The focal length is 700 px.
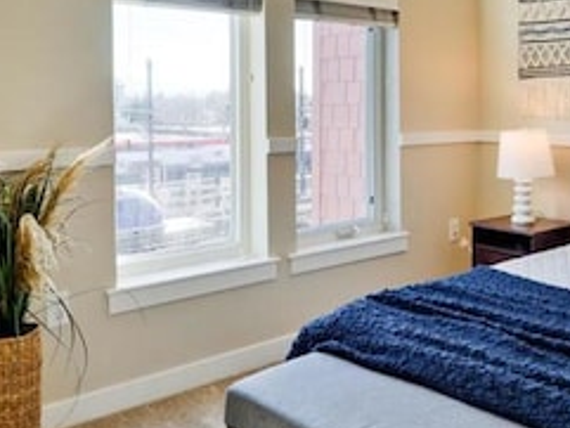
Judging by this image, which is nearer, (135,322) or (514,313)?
(514,313)

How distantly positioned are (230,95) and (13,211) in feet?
3.81

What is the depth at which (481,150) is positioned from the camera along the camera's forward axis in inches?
173

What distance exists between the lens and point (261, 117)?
3483 mm

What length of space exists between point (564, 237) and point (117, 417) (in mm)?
2364

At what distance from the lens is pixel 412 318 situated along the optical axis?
8.02ft

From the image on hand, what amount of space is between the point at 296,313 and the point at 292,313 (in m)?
0.03

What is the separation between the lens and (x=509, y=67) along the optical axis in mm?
4138

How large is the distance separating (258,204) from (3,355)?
129 centimetres

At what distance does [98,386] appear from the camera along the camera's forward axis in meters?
3.21

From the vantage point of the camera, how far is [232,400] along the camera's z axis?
220 centimetres

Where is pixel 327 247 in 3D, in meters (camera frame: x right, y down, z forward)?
(0.25, 0.17, 3.85)

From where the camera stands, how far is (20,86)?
2.87 m

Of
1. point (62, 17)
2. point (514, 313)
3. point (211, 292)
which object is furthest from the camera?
point (211, 292)

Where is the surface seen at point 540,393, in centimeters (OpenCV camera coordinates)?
(66, 46, 181)

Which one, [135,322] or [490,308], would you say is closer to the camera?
[490,308]

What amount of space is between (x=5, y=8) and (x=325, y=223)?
1.89m

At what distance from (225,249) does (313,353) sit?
1297 millimetres

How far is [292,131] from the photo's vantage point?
11.7 feet

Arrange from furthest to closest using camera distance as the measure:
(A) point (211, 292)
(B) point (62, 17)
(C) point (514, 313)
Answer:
(A) point (211, 292) > (B) point (62, 17) > (C) point (514, 313)

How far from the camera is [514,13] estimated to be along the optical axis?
4038mm

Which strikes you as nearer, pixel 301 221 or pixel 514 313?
pixel 514 313

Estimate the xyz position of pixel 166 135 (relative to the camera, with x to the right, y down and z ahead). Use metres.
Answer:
(-0.51, -0.37, 3.31)
